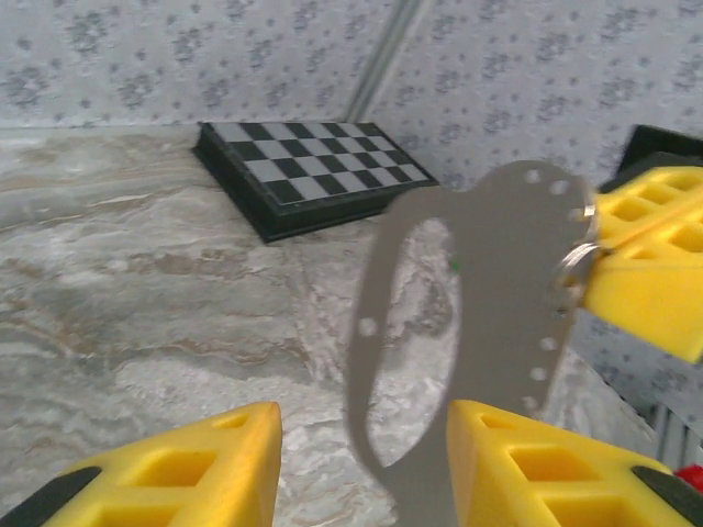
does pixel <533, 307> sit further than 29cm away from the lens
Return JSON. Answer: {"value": false}
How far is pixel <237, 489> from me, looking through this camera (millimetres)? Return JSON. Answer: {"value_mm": 64}
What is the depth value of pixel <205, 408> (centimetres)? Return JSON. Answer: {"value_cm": 34.3}
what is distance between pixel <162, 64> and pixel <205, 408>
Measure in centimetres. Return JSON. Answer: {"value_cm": 43.4}
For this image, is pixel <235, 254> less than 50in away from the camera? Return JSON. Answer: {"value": true}
